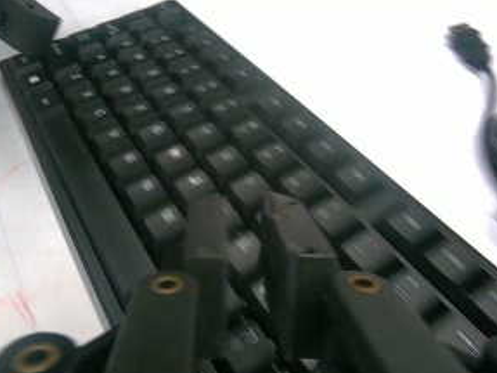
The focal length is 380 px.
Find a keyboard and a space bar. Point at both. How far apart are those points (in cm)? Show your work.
Keyboard: at (161, 124), depth ≈ 18.3 cm
Space bar: at (122, 252), depth ≈ 14.5 cm
Difference across the image ≈ 5.8 cm
Depth difference = 18.3 − 14.5 = 3.8 cm
Total distance = √(difference across the image² + depth difference²) = √(5.8² + 3.8²) = 6.9 cm
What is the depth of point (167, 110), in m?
0.19
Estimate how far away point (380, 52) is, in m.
0.25
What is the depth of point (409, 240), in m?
0.14
